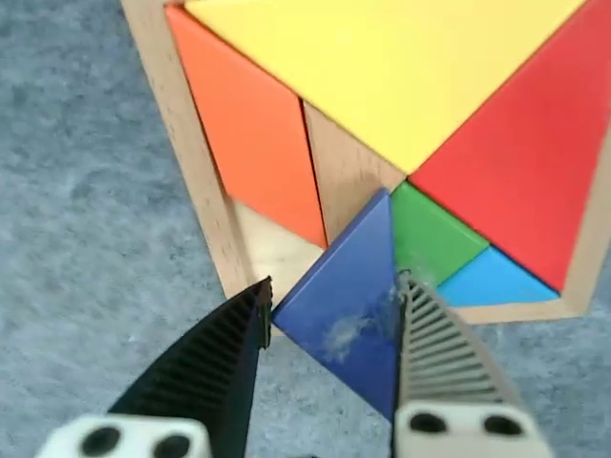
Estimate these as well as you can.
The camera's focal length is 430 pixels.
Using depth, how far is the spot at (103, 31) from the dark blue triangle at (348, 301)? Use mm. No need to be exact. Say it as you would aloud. Ninety-four millimetres
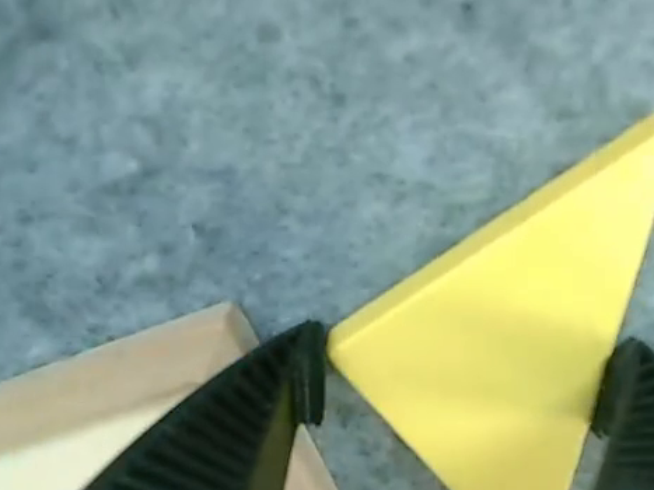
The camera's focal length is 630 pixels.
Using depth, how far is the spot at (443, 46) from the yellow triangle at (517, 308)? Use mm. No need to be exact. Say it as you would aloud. Forty-five millimetres
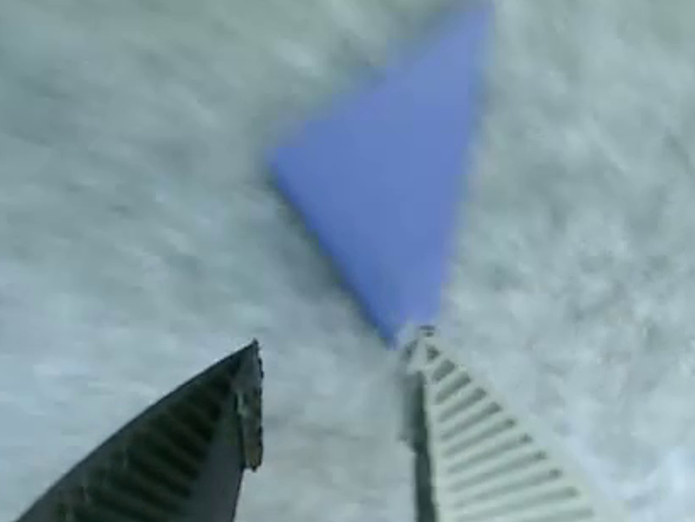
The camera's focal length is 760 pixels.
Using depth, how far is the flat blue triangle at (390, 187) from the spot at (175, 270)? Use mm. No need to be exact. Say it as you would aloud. Forty-two millimetres
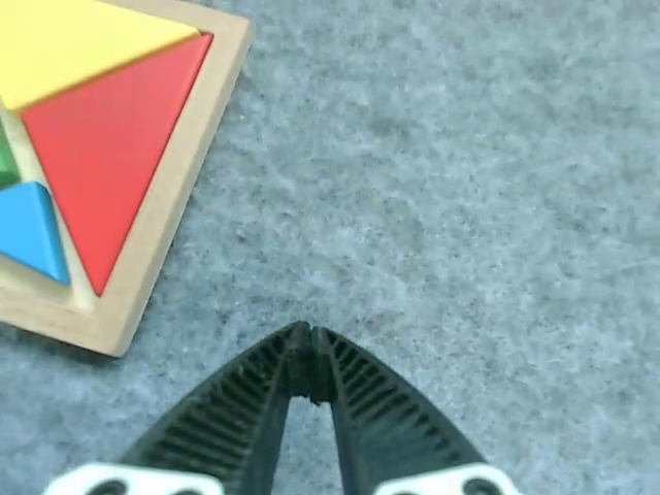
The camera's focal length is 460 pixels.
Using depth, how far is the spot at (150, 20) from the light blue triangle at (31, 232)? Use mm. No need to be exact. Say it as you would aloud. Eighty-one millimetres
